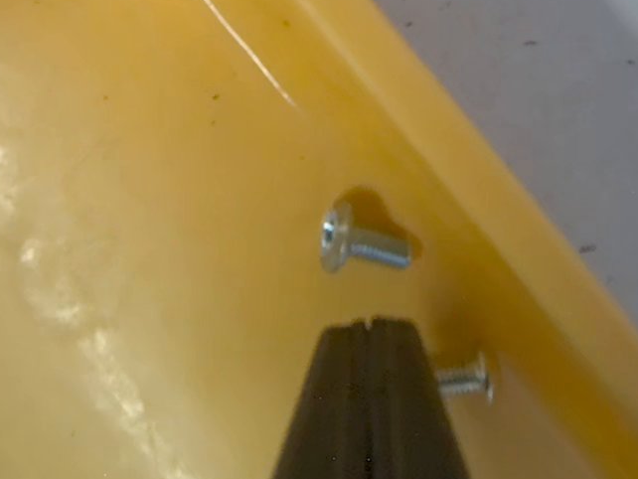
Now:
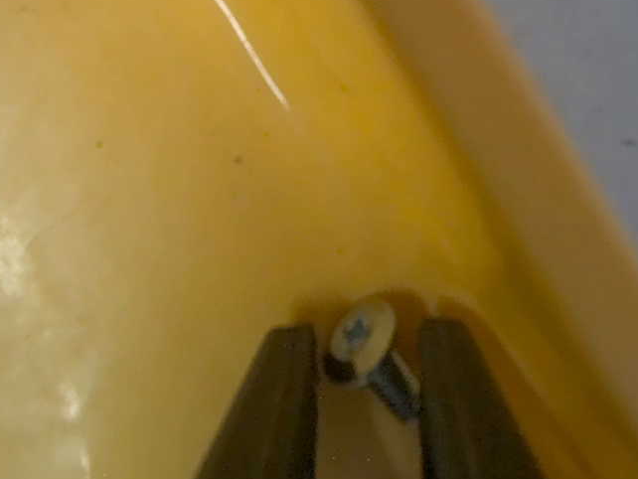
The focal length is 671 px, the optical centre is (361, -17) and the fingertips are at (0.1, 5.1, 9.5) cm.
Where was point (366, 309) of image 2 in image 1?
[336, 207]
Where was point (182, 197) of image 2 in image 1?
[183, 128]
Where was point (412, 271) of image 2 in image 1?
[363, 170]
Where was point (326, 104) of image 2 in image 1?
[275, 43]
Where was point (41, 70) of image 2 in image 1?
[54, 46]
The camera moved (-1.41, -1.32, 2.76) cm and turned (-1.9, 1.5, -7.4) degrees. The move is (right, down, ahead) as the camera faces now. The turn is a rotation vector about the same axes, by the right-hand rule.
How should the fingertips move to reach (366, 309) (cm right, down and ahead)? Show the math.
Match in image 1: (336, 207)
Lens distortion: small
Without the rotation = (336, 207) rotated by (1.9, -1.5, 7.4) degrees = (292, 177)
Parallax in y = 177 - 309 = -132 px
Pixels from centre = 177 - (-17) = 194 px
Depth = (focal length · move down - pixels from centre · move ahead) / parallax = (671 · (-1.32) - 194 · 2.76) / (-132) = (-885.72 - 535.44) / (-132) = -1421.16 / (-132) = 10.8 cm
Right of the camera ≈ 0.1 cm
Down from the camera ≈ 4.9 cm
From the fingertips = (right, down, depth) - fingertips = (0.1, 4.9, 10.8) - (0.1, 5.1, 9.5) = (0.0, -0.2, 1.3) cm
If I closed now, would that point be between the fingertips? maybe
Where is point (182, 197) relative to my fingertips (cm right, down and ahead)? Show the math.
Match in image 1: (183, 128)
Lens distortion: small
Without the rotation = (183, 128) rotated by (1.9, -1.5, 7.4) degrees = (149, 81)
Parallax in y = 81 - 197 = -116 px
Pixels from centre = 81 - (-17) = 98 px
Depth = (focal length · move down - pixels from centre · move ahead) / parallax = (671 · (-1.32) - 98 · 2.76) / (-116) = (-885.72 - 270.48) / (-116) = -1156.2 / (-116) = 10.0 cm
Right of the camera ≈ -2.7 cm
Down from the camera ≈ 3.0 cm
From the fingertips = (right, down, depth) - fingertips = (-2.7, 3.0, 10.0) - (0.1, 5.1, 9.5) = (-2.8, -2.1, 0.5) cm
If I closed now, would that point be between the fingertips? maybe
